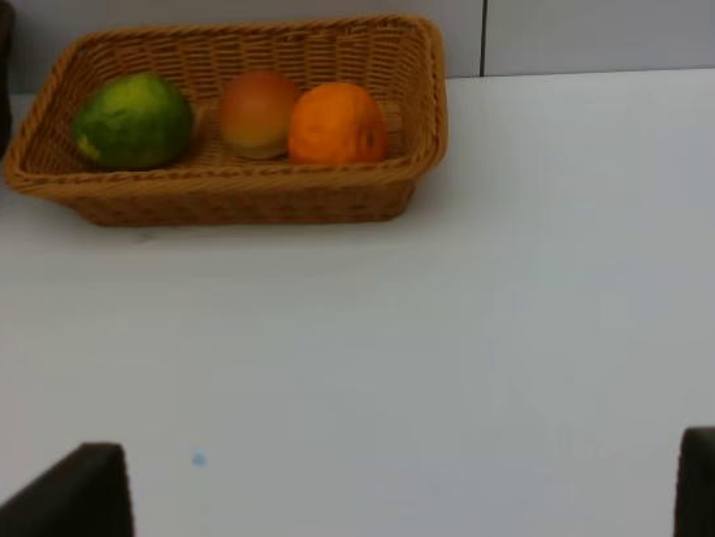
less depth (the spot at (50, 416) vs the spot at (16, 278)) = spot at (50, 416)
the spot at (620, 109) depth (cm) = 65.9
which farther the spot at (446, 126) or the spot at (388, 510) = spot at (446, 126)
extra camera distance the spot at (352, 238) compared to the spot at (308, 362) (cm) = 7.8
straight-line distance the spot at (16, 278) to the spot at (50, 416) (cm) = 13.0
